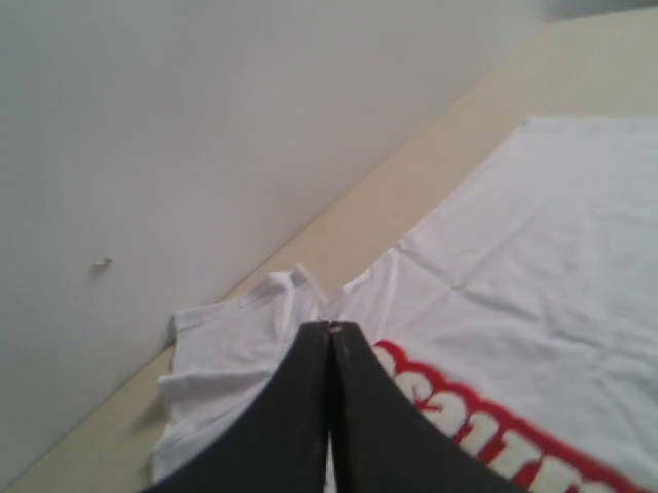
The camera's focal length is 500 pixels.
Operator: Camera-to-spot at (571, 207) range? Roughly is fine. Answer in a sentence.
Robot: From the lens, the spot at (571, 207) is about 50 cm away.
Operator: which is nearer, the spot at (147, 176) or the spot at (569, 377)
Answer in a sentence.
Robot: In the depth comparison of the spot at (147, 176) and the spot at (569, 377), the closer one is the spot at (569, 377).
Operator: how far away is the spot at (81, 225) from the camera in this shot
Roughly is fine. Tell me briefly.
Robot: The camera depth at the spot at (81, 225) is 50 cm.
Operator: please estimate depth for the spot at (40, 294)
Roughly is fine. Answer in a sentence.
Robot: The spot at (40, 294) has a depth from the camera of 49 cm.
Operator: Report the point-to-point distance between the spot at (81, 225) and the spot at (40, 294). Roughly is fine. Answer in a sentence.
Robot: As the crow flies, the spot at (81, 225) to the spot at (40, 294) is 7 cm.
